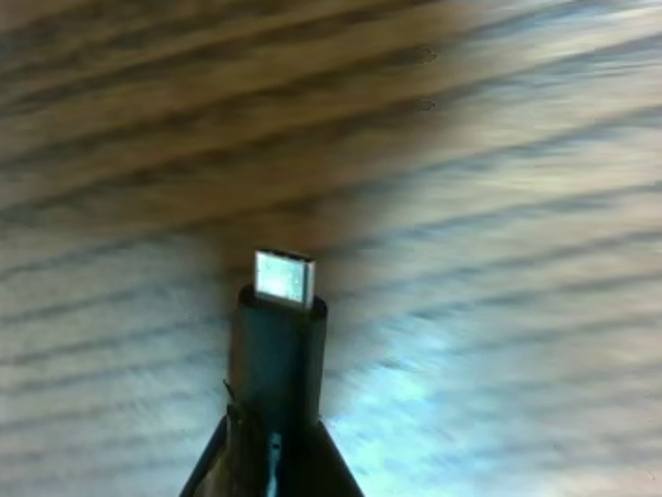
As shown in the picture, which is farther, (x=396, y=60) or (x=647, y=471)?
(x=647, y=471)

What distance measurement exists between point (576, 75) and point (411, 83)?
20 millimetres

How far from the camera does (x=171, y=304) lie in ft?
0.292

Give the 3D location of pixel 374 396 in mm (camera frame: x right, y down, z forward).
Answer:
(7, 24, 99)

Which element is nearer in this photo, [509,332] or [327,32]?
[327,32]

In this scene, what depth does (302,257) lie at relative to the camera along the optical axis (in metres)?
0.085

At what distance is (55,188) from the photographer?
0.259 feet

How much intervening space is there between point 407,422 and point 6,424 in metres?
0.067

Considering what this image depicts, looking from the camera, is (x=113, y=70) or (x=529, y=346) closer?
(x=113, y=70)

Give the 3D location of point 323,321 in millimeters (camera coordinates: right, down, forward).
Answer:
(-1, 10, 88)

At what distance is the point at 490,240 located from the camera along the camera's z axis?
0.086 metres

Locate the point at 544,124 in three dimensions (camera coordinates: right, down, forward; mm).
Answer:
(27, -16, 78)

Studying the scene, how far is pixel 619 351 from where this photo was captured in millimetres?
96

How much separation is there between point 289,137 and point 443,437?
0.190 ft

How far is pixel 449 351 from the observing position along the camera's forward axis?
95 millimetres

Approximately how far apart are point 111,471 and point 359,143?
0.073 m

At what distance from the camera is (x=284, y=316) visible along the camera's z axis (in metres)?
0.085

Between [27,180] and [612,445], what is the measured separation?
101 millimetres

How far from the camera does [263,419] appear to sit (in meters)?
0.090

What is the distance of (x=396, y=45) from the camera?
0.237ft
